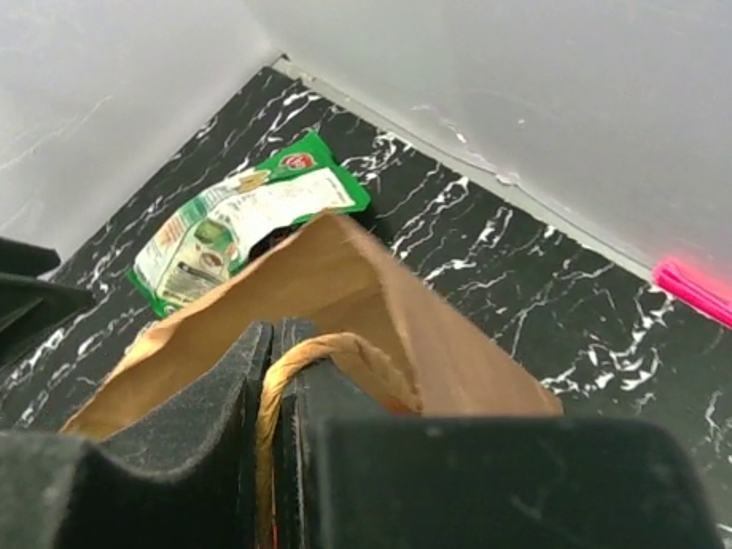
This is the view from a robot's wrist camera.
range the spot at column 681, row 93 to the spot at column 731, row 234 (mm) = 116
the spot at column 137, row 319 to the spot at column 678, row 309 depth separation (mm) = 202
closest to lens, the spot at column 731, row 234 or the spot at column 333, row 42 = spot at column 731, row 234
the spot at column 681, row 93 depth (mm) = 378
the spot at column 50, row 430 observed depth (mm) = 673
